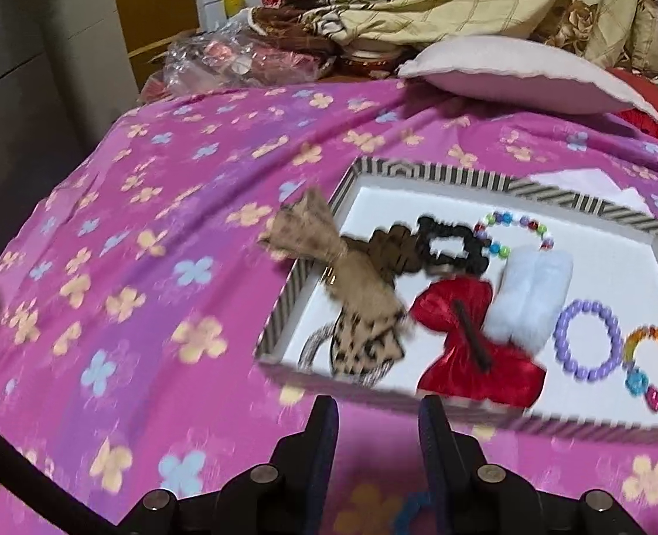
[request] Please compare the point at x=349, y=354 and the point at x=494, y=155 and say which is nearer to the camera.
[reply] the point at x=349, y=354
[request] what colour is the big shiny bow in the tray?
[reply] bright red
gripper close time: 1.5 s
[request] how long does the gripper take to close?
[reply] the gripper takes 1.5 s to close.
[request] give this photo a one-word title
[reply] accessories
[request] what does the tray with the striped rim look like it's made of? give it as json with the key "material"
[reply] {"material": "cardboard"}
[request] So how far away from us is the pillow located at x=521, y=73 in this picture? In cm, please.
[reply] 39.0 centimeters
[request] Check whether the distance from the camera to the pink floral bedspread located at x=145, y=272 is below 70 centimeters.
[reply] yes
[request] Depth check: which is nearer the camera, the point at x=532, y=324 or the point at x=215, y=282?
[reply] the point at x=532, y=324
